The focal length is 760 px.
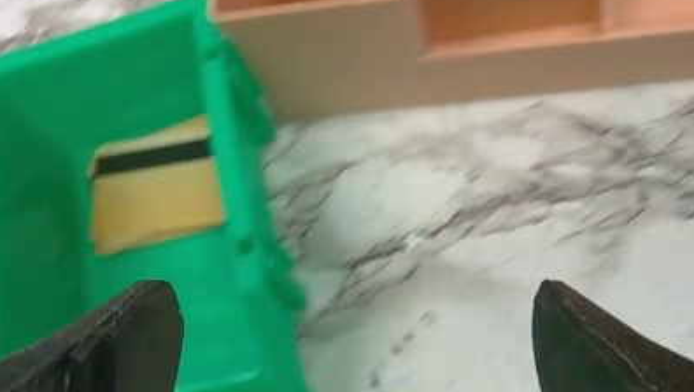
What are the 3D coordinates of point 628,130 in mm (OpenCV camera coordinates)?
(131, -31, 348)

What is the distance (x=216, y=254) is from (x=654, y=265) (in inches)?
7.87

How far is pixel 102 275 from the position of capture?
0.374 meters

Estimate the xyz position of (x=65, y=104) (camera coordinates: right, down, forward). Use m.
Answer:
(-0.133, -0.044, 0.366)

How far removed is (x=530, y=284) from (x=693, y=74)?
0.126 metres

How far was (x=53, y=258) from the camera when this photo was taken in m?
0.356

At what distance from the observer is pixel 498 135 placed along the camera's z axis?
36.2cm

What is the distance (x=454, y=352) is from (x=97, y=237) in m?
0.183

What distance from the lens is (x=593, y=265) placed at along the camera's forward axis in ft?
1.075

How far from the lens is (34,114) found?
1.205ft

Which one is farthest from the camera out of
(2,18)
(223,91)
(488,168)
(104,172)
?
(2,18)

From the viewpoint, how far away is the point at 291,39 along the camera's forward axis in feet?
1.075

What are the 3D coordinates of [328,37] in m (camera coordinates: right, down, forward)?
(-0.008, -0.068, 0.327)

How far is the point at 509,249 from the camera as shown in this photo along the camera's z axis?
339 millimetres

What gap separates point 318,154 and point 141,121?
3.58 inches

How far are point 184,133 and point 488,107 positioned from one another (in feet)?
0.502

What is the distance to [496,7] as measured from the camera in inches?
13.46

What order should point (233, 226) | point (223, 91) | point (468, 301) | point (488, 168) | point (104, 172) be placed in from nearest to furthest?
point (233, 226) → point (223, 91) → point (468, 301) → point (488, 168) → point (104, 172)

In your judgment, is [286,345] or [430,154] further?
[430,154]

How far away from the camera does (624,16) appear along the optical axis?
34.5 cm

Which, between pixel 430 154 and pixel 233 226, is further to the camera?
pixel 430 154

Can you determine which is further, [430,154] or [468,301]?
[430,154]

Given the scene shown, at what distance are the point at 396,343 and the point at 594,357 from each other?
0.235m
